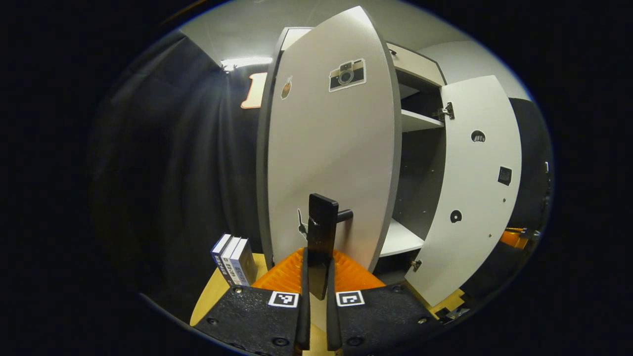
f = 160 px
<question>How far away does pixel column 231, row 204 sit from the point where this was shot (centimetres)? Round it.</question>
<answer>It's about 78 centimetres away.</answer>
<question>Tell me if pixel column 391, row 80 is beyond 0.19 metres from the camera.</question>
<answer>No.</answer>
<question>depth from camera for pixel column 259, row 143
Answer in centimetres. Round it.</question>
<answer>It's roughly 26 centimetres from the lens.</answer>
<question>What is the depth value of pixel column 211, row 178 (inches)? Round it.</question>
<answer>I'd say 27 inches.</answer>
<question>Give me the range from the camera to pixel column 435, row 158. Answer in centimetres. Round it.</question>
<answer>40 centimetres.</answer>
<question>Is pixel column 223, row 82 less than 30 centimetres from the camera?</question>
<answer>No.</answer>
